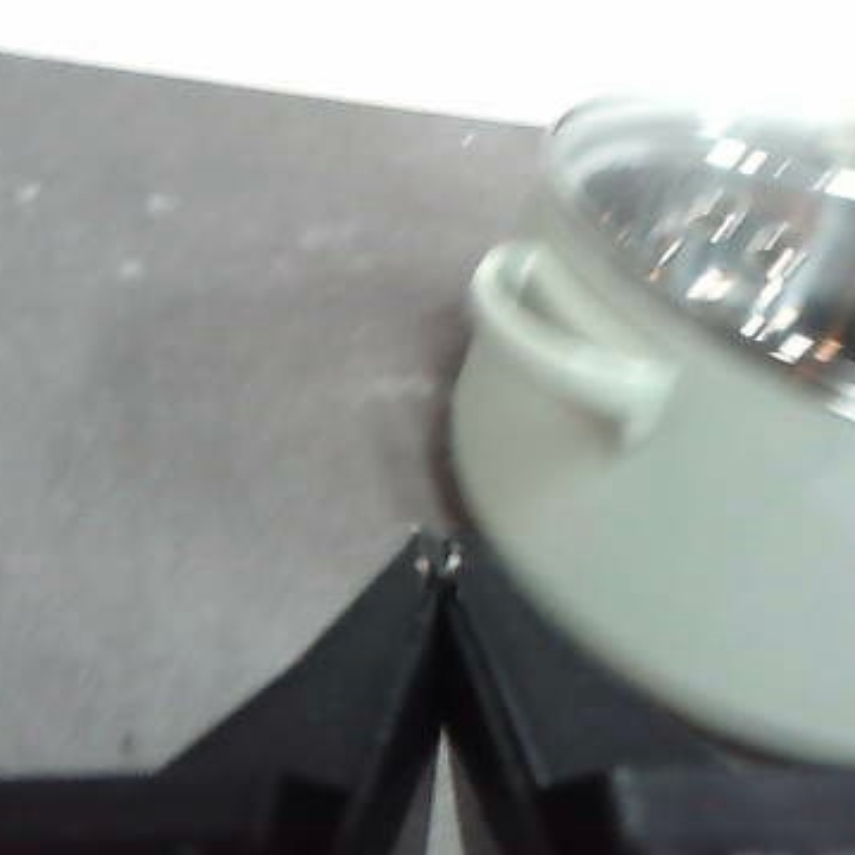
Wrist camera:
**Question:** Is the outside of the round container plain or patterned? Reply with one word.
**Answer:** Plain

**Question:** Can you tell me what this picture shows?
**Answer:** A pale green pot with a shiny metallic interior sits on a grey surface, with the black jaws of a gripper reaching in beside it.

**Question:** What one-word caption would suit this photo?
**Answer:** Pot

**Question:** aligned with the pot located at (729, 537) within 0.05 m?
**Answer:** no

